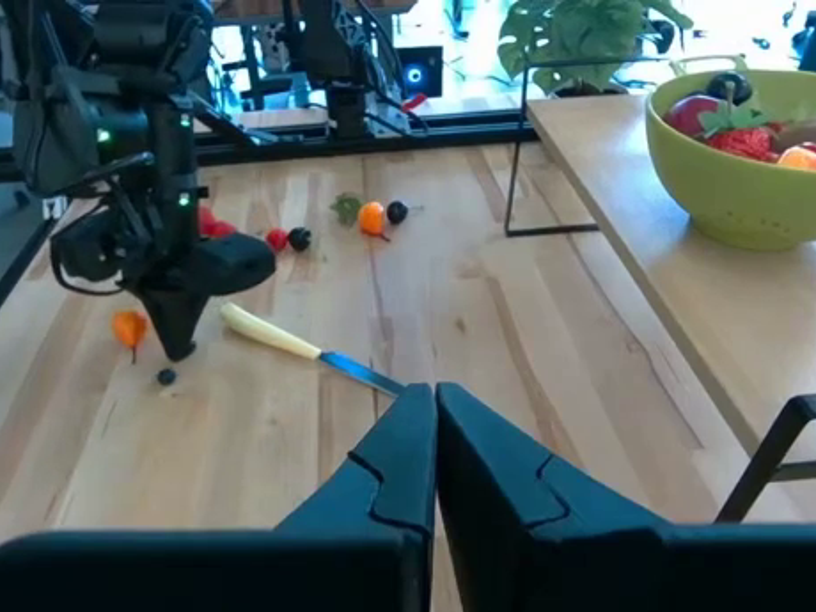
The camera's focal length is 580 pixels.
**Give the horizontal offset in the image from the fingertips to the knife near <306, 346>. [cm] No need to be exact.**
8 to the left

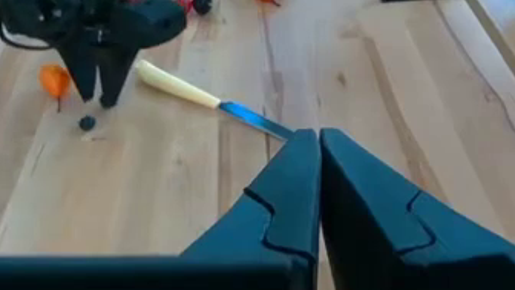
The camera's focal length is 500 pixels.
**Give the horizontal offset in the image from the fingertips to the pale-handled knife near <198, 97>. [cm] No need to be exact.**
9 to the left

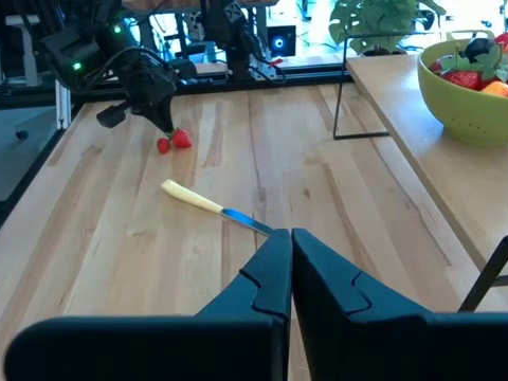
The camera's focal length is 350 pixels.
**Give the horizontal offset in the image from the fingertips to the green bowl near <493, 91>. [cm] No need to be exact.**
18 to the right

